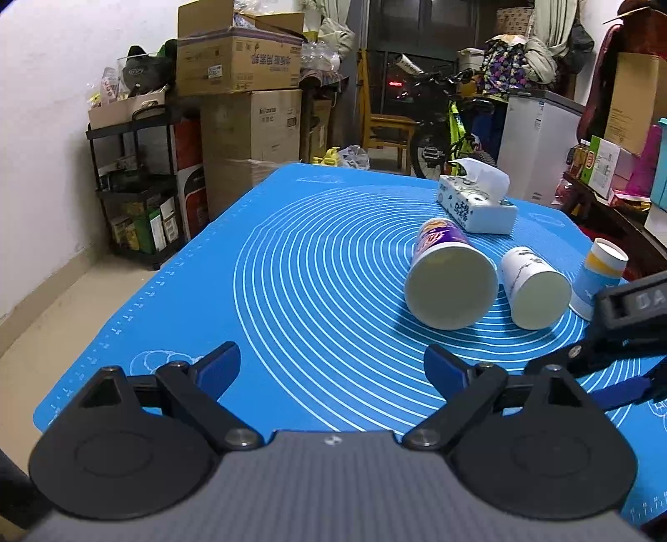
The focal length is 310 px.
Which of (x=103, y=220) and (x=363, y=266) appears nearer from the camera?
(x=363, y=266)

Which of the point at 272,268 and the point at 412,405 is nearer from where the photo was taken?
the point at 412,405

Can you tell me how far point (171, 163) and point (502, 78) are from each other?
2.08 m

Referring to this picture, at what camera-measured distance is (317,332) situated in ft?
0.84

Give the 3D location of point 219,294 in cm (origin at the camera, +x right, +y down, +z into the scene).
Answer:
(-11.1, 2.1, 28.8)

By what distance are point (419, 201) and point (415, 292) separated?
0.33 m

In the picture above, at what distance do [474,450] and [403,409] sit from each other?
0.518ft

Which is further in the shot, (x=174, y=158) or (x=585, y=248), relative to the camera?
(x=174, y=158)

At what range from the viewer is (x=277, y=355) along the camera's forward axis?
0.23 m

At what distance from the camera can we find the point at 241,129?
0.97 m

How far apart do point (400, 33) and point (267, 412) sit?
3389 mm

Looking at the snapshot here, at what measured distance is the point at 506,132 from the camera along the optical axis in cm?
164.3

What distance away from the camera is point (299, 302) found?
288 millimetres

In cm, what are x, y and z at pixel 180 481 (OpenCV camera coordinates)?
(-2.8, 3.8, 4.2)

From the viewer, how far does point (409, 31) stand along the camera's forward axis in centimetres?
236.2

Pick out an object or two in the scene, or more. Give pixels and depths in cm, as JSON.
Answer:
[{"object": "white cup", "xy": [534, 288], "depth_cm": 24.6}, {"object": "tissue box", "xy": [475, 204], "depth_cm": 41.2}, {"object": "blue-and-yellow cup", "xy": [596, 275], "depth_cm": 26.1}, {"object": "black shelf rack", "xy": [138, 192], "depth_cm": 92.8}, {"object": "purple cup", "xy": [450, 279], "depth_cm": 24.0}, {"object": "blue mat", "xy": [292, 259], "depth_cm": 34.9}]

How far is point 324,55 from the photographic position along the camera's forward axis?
126.1 centimetres

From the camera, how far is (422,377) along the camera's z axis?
0.727 feet
